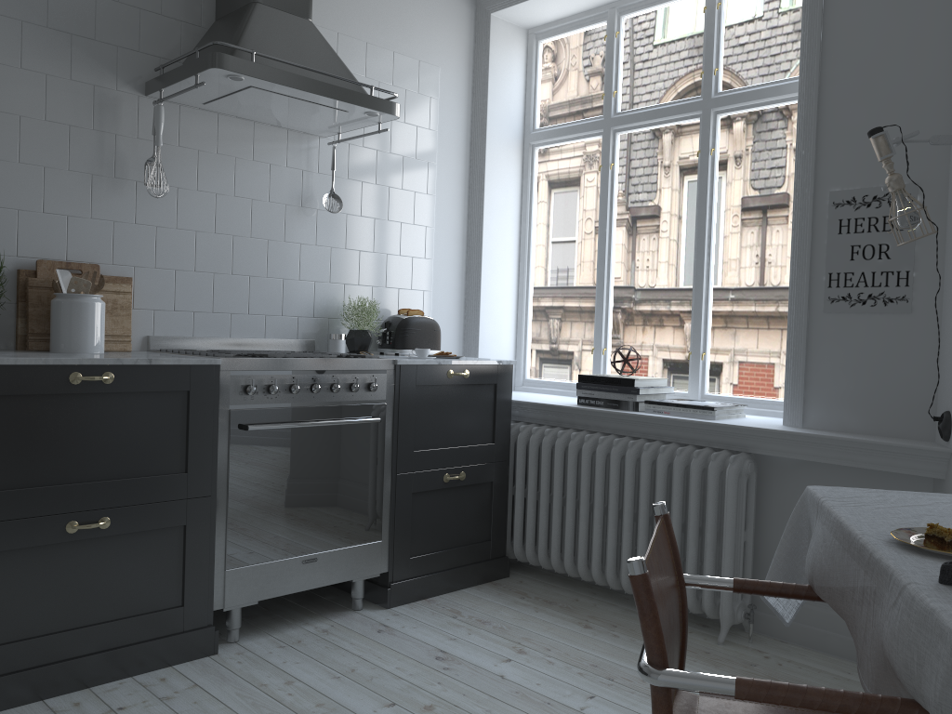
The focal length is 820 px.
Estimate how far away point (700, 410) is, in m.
3.56
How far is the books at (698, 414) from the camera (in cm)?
356.5
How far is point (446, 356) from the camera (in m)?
3.86
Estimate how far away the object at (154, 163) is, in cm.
317.0
